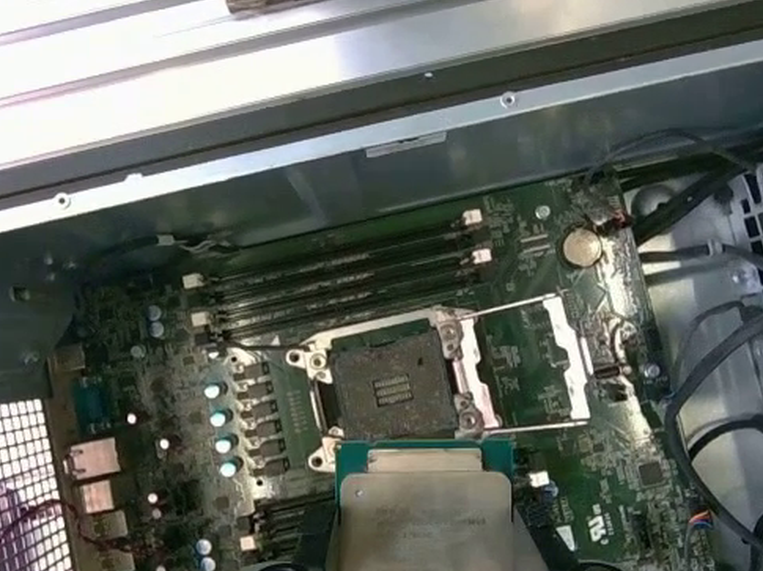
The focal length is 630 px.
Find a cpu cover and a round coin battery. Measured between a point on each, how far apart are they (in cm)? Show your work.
Cpu cover: at (534, 362), depth: about 32.8 cm
Round coin battery: at (576, 243), depth: about 32.7 cm
Difference across the image: about 6.6 cm
Depth difference = 32.8 - 32.7 = 0.1 cm
Distance = sqrt(difference across the image^2 + depth difference^2) = sqrt(6.6^2 + 0.1^2) = 6.6 cm
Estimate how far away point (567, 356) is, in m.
0.327
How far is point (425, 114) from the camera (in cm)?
18.7
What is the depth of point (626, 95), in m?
0.196
